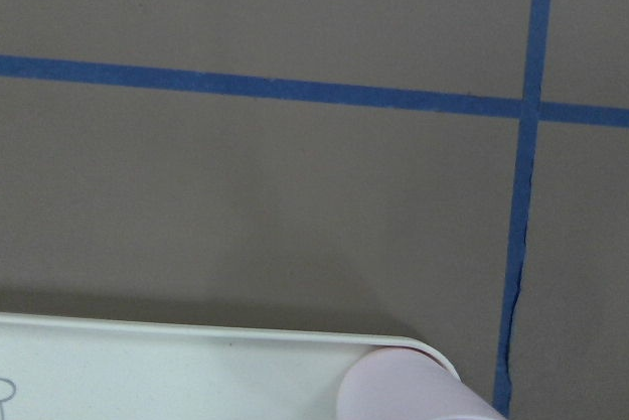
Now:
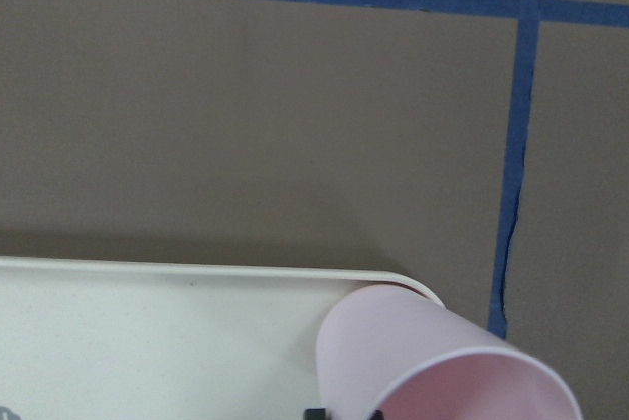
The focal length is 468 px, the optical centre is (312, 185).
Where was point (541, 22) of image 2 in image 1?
[540, 122]
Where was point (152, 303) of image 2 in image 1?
[196, 361]
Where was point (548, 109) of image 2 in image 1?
[547, 195]
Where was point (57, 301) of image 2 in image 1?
[114, 357]
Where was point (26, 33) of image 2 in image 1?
[101, 127]
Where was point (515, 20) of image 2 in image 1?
[517, 120]
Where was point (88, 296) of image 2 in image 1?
[140, 353]
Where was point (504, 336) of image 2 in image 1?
[509, 399]
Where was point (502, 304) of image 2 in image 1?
[507, 367]
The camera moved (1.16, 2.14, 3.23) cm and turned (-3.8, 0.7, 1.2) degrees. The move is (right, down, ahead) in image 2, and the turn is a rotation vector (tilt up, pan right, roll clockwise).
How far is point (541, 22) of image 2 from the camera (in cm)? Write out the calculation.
Match in image 1: (540, 122)
Lens distortion: small
Corrected for the turn = (540, 122) rotated by (3.8, -0.7, -1.2) degrees = (534, 86)
Disparity in y = 86 - 22 = 64 px
Pixels from centre = 86 - 185 = -99 px
Depth = (focal length * move down - pixels from centre * move ahead) / disparity = (468 * 2.14 - (-99) * 3.23) / 64 = (1001.52 - (-319.77)) / 64 = 1321.29 / 64 = 20.6 cm
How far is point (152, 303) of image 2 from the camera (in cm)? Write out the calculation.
Match in image 1: (196, 361)
Lens distortion: small
Corrected for the turn = (196, 361) rotated by (3.8, -0.7, -1.2) degrees = (196, 329)
Disparity in x = 196 - 152 = 44 px
Pixels from centre = 196 - 312 = -116 px
Depth = (focal length * move right - pixels from centre * move ahead) / disparity = (468 * 1.16 - (-116) * 3.23) / 44 = (542.88 - (-374.68)) / 44 = 917.56 / 44 = 20.9 cm
